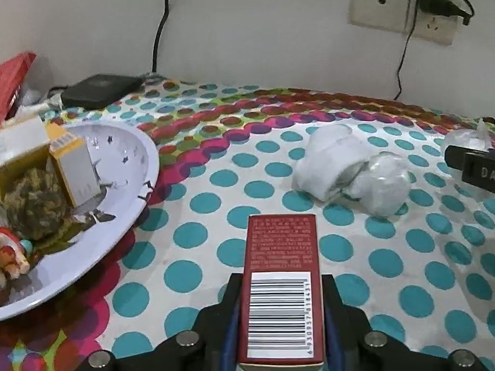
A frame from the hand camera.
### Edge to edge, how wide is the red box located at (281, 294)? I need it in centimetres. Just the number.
2.9

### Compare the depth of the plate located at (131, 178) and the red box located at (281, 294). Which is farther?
plate

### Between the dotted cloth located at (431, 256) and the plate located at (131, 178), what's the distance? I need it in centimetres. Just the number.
25.2

